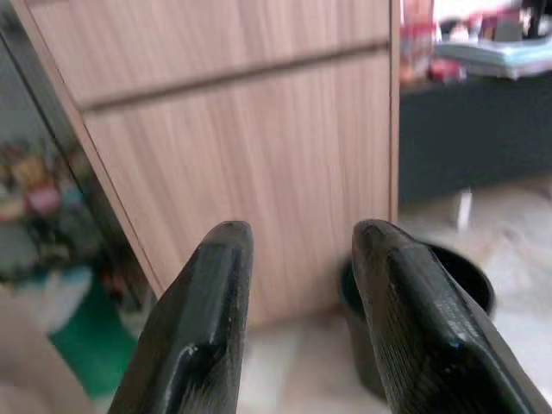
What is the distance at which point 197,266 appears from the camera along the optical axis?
7.0 cm

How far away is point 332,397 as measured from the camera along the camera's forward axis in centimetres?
80.3

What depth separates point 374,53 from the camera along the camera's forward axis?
62.6 centimetres

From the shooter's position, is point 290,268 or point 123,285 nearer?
point 290,268

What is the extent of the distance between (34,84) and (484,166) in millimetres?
1184

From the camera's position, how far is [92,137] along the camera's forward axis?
23.95 inches

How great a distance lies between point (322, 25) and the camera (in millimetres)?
586

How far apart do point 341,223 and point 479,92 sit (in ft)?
1.60

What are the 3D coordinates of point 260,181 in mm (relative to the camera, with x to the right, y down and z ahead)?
(-32, -44, 712)

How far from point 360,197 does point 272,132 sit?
0.26 meters

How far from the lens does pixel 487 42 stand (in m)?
0.90

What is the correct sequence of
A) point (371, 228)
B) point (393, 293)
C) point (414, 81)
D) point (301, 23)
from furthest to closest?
1. point (414, 81)
2. point (301, 23)
3. point (371, 228)
4. point (393, 293)

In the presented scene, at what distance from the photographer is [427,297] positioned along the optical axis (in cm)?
6.0

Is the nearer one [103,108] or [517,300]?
[103,108]

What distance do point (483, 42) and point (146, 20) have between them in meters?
0.84

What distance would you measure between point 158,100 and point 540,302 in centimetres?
105.9

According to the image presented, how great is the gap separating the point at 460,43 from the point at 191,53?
76.2cm

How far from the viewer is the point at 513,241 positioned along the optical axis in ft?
3.68

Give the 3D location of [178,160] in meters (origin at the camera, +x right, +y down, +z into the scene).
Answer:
(-0.185, -0.080, 0.658)

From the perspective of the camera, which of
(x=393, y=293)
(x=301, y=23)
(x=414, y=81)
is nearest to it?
(x=393, y=293)

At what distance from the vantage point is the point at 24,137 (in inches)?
36.98

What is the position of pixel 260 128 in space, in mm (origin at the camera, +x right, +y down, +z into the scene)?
(-31, -141, 656)

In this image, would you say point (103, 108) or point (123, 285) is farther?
point (123, 285)
